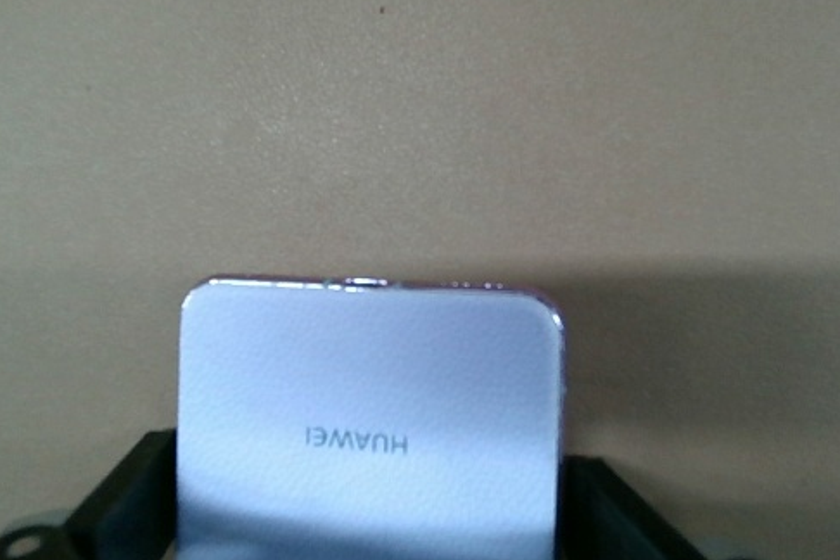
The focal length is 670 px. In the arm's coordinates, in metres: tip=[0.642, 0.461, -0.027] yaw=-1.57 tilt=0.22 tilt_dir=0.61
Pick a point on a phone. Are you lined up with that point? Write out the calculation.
Phone: at (370, 422)
Spot straight below the gripper: (387, 451)
Offset right in the picture ≈ 0.004 m
Offset up in the picture ≈ 0.018 m
Picture right, in the arm's axes = (cos(yaw), sin(yaw)) = (cos(-1.57), sin(-1.57)) = (0.001, -1.000)
Picture up, in the arm's axes = (-sin(yaw), cos(yaw)) = (1.000, 0.001)
Move = offset right * picture right + offset up * picture up = 0.004 * (0.001, -1.000) + 0.018 * (1.000, 0.001) = (0.018, -0.004) m
New position = tip + move = (0.642, 0.461) + (0.018, -0.004) = (0.660, 0.457) m
Length of the move = sqrt(0.018^2 + (-0.004)^2) = 0.018 m
Lined up (within 0.02 m)? 0.018 < 0.02, so yes
